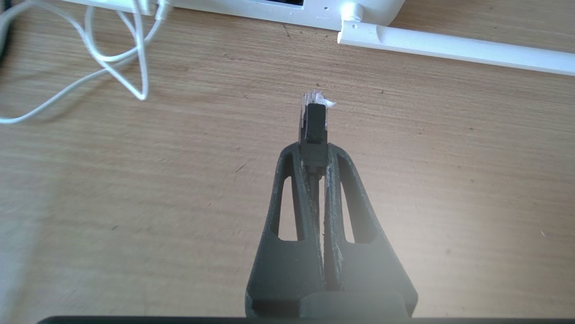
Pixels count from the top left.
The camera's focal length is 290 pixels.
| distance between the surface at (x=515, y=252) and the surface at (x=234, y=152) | 7 inches |
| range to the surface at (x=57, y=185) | 7 inches |
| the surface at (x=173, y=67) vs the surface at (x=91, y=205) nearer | the surface at (x=91, y=205) |
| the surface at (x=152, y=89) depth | 7 inches |
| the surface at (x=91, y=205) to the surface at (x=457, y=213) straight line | 8 inches |
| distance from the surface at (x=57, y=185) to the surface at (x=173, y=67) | 4 inches |
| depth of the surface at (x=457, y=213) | 7 inches |
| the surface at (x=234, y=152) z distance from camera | 7 inches |
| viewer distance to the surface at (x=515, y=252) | 7 inches |
